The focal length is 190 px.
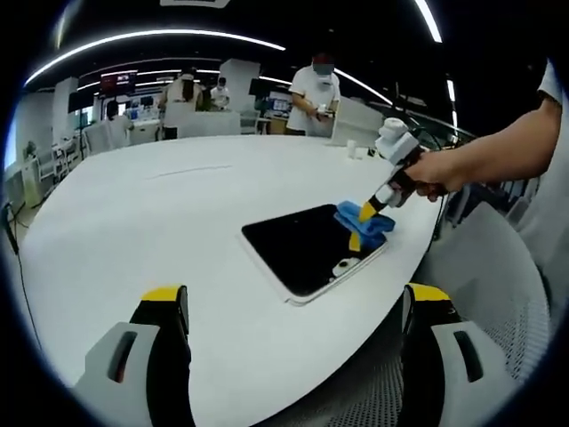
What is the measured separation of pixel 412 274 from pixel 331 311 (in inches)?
6.95

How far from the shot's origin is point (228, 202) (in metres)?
0.386

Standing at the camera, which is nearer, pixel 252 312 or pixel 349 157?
pixel 252 312

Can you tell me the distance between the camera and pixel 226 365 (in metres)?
0.125

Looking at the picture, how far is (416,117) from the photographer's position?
4.034m

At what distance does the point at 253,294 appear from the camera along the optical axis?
0.208 metres

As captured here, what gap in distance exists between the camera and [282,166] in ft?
2.153

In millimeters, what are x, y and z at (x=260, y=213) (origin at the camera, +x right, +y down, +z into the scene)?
(-62, 1, 365)

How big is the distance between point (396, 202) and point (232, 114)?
1.269 m

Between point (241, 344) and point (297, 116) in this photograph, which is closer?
point (241, 344)

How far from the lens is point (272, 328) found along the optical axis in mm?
172

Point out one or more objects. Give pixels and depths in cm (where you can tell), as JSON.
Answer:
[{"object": "dark rectangular mirror", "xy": [307, 249]}, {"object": "big round white table", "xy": [133, 213], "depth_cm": 28.8}, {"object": "standing person", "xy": [318, 97], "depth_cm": 153.3}, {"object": "blue cleaning cloth", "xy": [364, 227], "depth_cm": 33.3}, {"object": "mesh chair", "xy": [498, 294]}]

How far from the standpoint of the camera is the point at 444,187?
0.238 meters

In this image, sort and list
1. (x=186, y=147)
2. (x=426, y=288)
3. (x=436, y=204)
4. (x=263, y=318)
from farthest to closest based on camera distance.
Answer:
(x=186, y=147) > (x=436, y=204) > (x=263, y=318) > (x=426, y=288)

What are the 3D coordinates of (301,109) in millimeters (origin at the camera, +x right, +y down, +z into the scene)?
(87, -982, 1595)

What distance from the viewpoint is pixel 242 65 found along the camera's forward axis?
12.967 ft

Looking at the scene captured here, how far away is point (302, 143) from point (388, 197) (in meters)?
0.979

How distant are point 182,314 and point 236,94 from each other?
5.575 m
